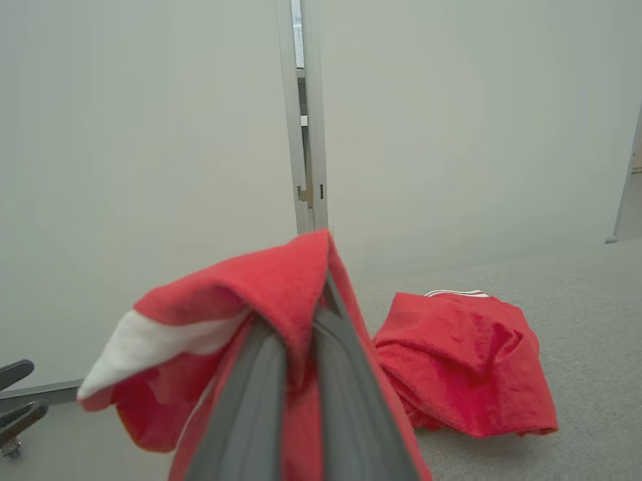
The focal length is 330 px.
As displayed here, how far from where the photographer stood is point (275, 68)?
0.702 m

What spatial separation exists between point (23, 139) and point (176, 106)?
0.321 m

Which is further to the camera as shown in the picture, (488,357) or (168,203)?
(168,203)

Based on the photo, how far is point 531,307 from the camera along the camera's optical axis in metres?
0.475

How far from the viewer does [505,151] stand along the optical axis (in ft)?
2.977

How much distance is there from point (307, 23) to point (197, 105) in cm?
29.5

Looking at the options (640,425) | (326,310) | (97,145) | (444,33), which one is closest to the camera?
(326,310)

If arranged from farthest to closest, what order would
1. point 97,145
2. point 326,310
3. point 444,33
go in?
point 444,33, point 97,145, point 326,310

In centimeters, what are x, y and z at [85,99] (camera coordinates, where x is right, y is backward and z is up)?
(-47.8, -61.2, 28.9)

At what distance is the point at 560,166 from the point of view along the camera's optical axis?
0.968 m

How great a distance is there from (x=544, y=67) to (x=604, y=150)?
336 millimetres

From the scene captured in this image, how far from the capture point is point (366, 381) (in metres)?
0.069

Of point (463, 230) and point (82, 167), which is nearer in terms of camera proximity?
point (82, 167)

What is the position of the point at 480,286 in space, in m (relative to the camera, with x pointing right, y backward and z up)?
(0.252, -0.543, -0.074)

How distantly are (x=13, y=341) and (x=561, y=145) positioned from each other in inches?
59.58

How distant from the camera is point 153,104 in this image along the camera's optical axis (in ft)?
2.138

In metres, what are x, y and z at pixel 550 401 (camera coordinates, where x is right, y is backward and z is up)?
(0.176, -0.262, -0.125)

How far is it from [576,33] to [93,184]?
1232mm

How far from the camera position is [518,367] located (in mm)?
276

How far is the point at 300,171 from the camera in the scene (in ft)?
2.568

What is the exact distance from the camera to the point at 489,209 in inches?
37.29

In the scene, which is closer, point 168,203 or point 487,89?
point 168,203

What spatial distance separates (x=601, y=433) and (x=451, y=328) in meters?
0.148
